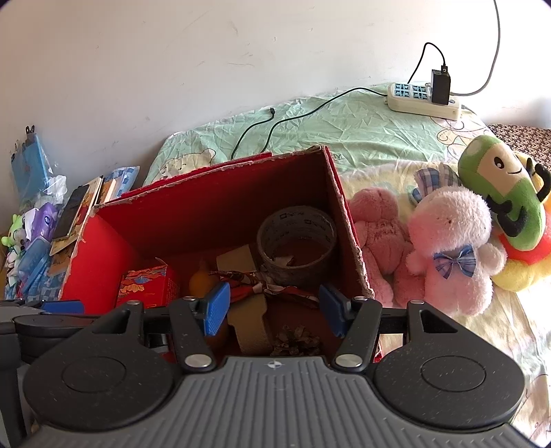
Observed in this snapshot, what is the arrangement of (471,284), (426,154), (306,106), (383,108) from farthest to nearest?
(306,106) > (383,108) > (426,154) > (471,284)

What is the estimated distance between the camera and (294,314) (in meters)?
0.263

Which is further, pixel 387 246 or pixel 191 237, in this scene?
pixel 191 237

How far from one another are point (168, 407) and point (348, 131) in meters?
0.499

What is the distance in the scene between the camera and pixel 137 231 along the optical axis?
313 mm

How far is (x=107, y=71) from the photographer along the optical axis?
1.533 ft

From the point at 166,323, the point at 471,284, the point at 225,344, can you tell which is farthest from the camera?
the point at 225,344

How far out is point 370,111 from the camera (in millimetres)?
490

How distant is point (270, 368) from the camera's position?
54 millimetres

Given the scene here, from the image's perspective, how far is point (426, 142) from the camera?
1.301 ft

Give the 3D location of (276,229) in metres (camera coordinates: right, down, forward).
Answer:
(0.001, 0.007, 0.301)

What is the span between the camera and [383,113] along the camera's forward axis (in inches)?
18.69

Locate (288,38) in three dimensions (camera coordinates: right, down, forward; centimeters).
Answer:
(2.9, -41.6, 47.0)

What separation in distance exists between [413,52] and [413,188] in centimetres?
42.9

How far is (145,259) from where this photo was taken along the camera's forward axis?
36.6cm

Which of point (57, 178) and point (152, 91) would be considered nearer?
point (152, 91)

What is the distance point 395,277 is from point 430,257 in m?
0.058

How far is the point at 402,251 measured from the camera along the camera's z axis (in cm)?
24.8

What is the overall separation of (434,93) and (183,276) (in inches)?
22.03

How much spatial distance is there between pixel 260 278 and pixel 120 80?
2.009 feet

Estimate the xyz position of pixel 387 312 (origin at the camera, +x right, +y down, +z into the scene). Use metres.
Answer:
(0.043, 0.034, 0.089)

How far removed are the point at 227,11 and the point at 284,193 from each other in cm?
46.2

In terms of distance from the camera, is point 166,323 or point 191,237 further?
point 191,237
